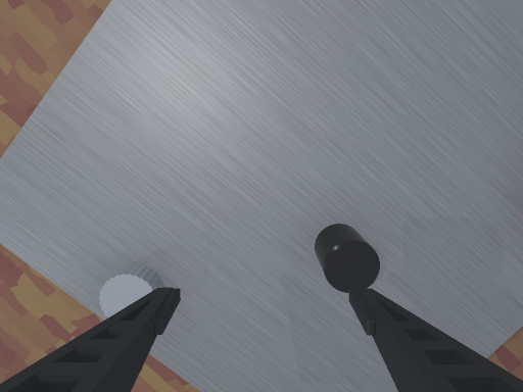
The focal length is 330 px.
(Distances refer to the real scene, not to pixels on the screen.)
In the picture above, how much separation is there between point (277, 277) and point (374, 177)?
9.7 centimetres

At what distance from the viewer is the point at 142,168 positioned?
0.223 metres

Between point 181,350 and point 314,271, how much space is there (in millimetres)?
116

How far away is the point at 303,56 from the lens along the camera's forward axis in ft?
0.687

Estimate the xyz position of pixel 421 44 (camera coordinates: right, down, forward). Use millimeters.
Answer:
(100, -95, 207)

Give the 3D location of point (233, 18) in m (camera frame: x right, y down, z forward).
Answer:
(-0.017, -0.111, 0.206)

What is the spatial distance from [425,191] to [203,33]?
178 millimetres

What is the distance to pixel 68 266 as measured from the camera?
23.7 centimetres

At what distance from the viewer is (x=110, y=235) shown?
0.762 ft

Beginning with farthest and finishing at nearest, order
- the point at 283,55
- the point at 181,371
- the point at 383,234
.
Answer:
1. the point at 181,371
2. the point at 383,234
3. the point at 283,55

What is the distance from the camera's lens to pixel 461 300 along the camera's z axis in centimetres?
23.8

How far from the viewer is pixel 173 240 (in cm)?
23.2

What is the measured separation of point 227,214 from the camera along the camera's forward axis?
0.750 ft

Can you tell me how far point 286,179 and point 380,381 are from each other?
17.0 centimetres

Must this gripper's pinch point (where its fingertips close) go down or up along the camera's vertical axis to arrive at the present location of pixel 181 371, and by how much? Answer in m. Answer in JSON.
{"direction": "down", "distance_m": 0.102}

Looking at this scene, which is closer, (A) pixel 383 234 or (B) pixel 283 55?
(B) pixel 283 55

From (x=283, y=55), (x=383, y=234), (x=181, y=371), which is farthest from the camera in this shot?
(x=181, y=371)

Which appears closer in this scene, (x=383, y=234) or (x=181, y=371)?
(x=383, y=234)

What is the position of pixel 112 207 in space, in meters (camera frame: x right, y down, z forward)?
(-0.102, 0.008, 0.228)

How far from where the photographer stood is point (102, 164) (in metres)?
0.223

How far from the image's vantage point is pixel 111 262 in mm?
236

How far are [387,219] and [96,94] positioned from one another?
8.30 inches

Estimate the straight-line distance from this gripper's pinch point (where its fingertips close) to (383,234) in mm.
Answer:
153

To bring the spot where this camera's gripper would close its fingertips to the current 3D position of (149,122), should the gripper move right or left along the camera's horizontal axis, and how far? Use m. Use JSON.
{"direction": "left", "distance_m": 0.074}

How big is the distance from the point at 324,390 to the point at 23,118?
0.948ft

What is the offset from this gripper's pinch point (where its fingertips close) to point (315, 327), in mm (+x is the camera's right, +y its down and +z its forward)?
(39, 66, 141)
